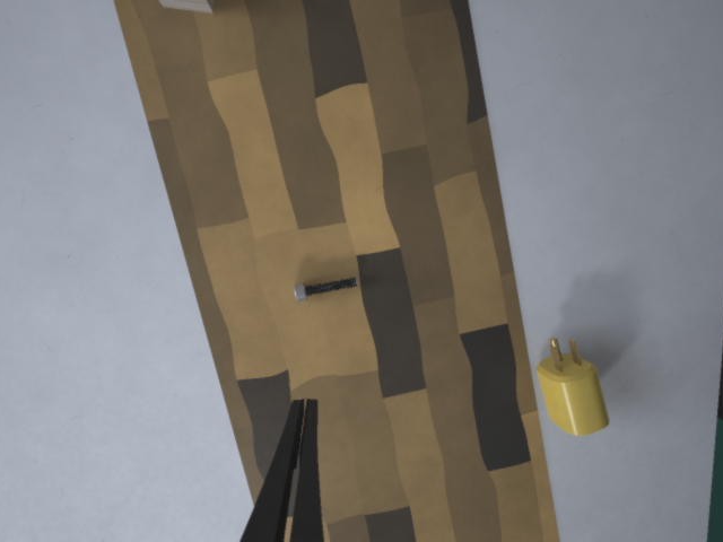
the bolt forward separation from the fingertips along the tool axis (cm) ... 14.1
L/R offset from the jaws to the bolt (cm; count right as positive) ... 0.4
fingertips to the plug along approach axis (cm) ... 11.7
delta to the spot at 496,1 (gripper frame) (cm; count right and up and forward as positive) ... (11.2, 19.2, 15.2)
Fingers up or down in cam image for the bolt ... up
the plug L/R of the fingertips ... right
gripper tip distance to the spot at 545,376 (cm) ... 20.2
